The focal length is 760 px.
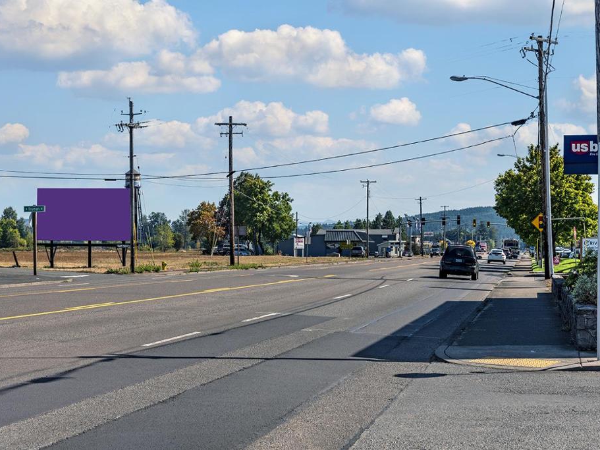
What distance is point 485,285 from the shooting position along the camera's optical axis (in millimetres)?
34705

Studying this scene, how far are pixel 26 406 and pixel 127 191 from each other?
4343 cm

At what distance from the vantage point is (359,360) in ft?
37.4

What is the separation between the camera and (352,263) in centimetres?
7186

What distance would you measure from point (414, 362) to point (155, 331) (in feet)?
17.9

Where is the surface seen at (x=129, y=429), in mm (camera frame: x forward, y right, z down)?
(7063, -1577, 1894)

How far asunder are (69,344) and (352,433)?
7.13m

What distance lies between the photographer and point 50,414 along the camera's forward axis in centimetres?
768

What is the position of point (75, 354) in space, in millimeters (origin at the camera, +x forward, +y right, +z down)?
(11590, -3403, 1957)

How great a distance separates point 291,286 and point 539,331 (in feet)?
50.6

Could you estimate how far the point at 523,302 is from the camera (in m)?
22.4

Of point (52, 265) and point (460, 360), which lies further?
point (52, 265)

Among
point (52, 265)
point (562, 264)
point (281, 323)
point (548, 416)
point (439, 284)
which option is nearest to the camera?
point (548, 416)

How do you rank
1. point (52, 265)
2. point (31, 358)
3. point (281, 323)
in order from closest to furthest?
1. point (31, 358)
2. point (281, 323)
3. point (52, 265)

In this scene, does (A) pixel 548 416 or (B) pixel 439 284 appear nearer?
(A) pixel 548 416

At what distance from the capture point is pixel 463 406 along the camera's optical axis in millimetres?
8034

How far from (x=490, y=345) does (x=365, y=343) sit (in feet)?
6.97

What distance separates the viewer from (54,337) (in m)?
13.4

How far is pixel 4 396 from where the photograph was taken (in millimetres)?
8510

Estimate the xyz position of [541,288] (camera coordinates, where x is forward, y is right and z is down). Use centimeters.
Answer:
(3081, 981, 257)

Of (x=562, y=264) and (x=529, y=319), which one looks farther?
(x=562, y=264)

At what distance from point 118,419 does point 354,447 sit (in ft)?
8.06

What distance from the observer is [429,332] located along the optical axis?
15.2m
